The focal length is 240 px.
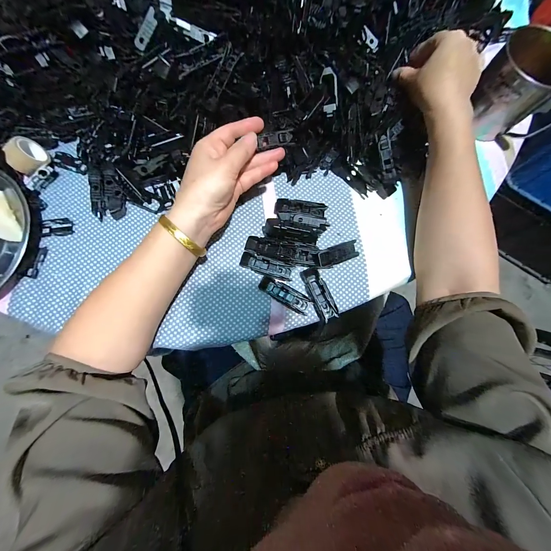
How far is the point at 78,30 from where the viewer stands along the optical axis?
301mm

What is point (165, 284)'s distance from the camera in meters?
0.235

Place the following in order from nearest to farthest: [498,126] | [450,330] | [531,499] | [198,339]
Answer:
[531,499] < [450,330] < [198,339] < [498,126]

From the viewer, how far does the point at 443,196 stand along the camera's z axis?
0.919ft

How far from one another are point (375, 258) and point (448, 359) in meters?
0.137

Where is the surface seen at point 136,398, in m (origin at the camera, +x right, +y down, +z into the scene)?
(-0.138, 0.123, 0.238)

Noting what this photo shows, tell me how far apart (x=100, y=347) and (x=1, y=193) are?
0.261 m

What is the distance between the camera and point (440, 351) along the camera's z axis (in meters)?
0.249

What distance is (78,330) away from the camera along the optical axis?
0.733ft

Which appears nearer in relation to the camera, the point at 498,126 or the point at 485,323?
the point at 485,323

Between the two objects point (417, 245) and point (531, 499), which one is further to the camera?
point (417, 245)

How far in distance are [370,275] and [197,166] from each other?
0.237 m

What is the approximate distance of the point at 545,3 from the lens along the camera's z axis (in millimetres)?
1463

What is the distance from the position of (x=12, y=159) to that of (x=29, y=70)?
0.120 metres

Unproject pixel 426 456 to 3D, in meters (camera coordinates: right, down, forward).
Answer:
(0.125, 0.150, 0.198)

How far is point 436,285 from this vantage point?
0.951ft

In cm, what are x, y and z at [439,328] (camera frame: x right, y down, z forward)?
(17.3, 5.6, 25.2)

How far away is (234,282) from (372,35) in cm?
36.9

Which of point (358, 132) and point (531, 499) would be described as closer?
point (531, 499)

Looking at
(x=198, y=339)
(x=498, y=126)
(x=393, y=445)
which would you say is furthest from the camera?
(x=498, y=126)

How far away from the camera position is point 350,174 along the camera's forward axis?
0.332 metres

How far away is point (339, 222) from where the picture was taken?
1.061 feet

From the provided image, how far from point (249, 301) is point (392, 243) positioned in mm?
206
